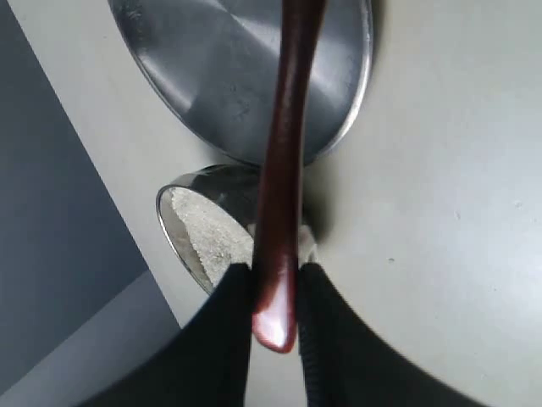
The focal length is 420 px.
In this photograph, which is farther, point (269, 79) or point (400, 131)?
point (269, 79)

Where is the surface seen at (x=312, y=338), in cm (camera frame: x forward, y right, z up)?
(9.1, 0.9, -3.3)

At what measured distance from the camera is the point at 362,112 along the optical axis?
0.227 meters

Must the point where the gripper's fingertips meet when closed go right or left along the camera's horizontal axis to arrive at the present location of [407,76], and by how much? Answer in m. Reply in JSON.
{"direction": "right", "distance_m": 0.063}

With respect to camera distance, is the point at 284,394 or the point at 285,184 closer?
the point at 285,184

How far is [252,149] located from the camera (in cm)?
29.3

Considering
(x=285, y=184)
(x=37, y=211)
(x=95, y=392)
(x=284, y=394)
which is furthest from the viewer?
(x=95, y=392)

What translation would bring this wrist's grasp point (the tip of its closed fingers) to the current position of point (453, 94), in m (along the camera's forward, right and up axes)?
(0.068, 0.080, 0.072)

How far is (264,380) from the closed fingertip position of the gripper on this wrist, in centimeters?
57.9

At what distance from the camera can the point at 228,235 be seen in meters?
0.314

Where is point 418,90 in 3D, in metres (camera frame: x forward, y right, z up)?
(0.197, 0.070, 0.044)

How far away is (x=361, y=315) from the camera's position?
34.3cm

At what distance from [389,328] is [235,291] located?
0.264m

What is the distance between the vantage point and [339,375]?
0.067 m

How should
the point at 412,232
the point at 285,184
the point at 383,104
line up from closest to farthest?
the point at 285,184 → the point at 383,104 → the point at 412,232

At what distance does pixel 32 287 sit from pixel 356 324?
0.973 meters

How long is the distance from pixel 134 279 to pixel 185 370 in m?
1.108

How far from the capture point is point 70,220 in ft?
2.960

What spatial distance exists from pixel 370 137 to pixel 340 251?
0.110 m

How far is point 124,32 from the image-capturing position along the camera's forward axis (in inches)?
11.79

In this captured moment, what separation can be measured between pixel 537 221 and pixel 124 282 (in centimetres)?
104.6

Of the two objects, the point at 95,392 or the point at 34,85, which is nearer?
the point at 34,85

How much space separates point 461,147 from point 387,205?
0.212 ft

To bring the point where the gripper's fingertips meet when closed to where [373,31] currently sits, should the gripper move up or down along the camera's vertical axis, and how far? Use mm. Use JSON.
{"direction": "up", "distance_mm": 99}

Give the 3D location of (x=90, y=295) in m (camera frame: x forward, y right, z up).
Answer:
(1.009, -0.431, -0.266)

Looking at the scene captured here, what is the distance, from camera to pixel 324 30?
211 millimetres

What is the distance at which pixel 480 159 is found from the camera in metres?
0.196
